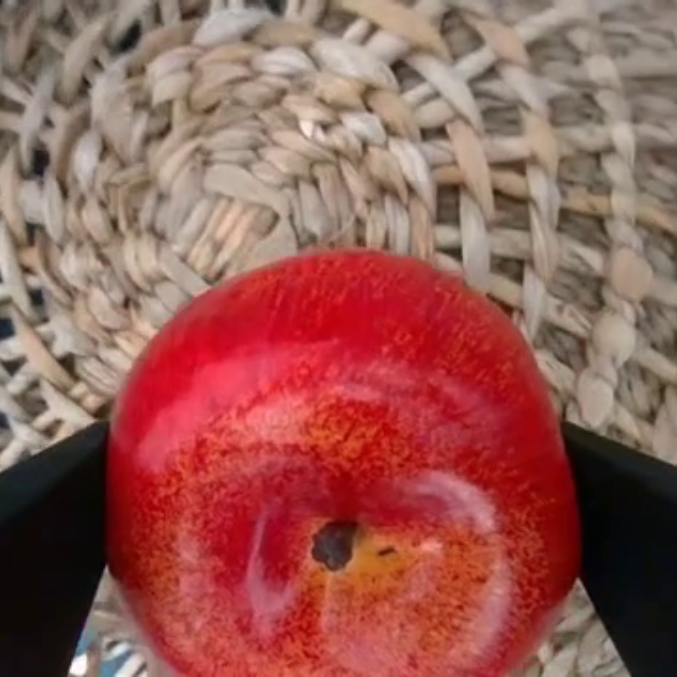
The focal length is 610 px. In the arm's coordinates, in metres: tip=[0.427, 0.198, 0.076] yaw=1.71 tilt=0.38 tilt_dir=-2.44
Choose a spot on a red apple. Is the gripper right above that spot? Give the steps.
Red apple: pixel (337, 416)
Going straight down, the gripper lands at: (343, 450)
Gap right in the picture ≈ 0.004 m
Gap up in the picture ≈ 0.011 m
Picture right, in the arm's axes = (cos(yaw), sin(yaw)) = (cos(1.71), sin(1.71)) = (-0.139, 0.990)
Picture up, in the arm's axes = (-sin(yaw), cos(yaw)) = (-0.990, -0.139)
Move = gap right × picture right + gap up × picture up = 0.004 × (-0.139, 0.990) + 0.011 × (-0.990, -0.139) = (-0.011, 0.002) m
Target = tip + move = (0.427, 0.198) + (-0.011, 0.002) = (0.416, 0.200) m
Length of the move = √((-0.011)² + 0.002²) = 0.011 m
Lined up (within 0.02 m)? 0.011 < 0.02, so yes
